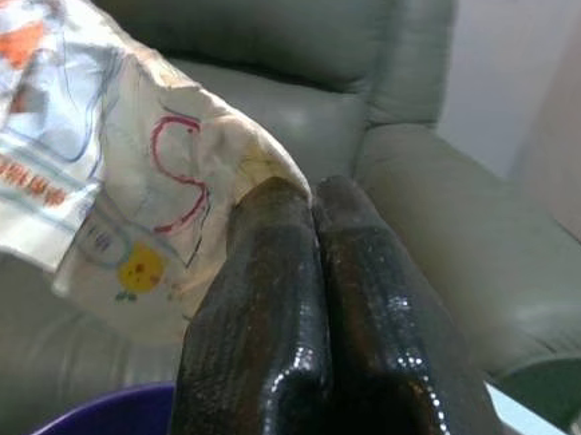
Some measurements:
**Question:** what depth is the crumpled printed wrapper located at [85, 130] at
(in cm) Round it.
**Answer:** ~13cm.

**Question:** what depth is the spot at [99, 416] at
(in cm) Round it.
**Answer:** ~39cm.

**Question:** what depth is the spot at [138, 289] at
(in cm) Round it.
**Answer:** ~13cm.

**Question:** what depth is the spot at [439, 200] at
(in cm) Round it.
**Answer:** ~88cm.

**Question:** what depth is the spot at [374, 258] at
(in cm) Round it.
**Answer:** ~7cm.

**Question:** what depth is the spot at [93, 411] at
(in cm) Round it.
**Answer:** ~38cm.

